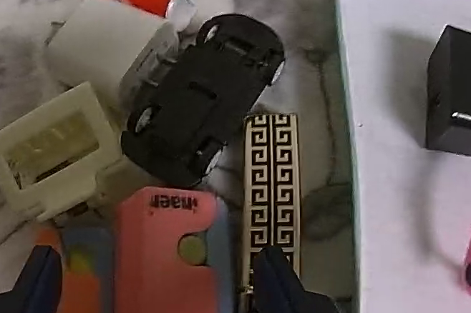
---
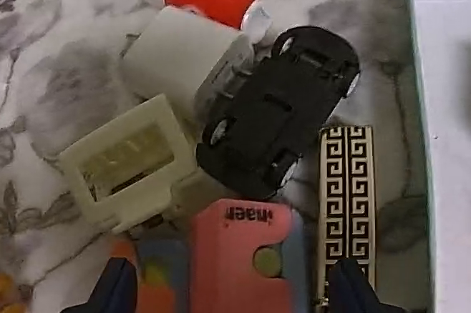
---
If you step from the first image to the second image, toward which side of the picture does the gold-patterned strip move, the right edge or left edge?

Right edge.

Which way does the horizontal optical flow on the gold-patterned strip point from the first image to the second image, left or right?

Right.

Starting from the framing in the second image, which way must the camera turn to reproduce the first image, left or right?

Right.

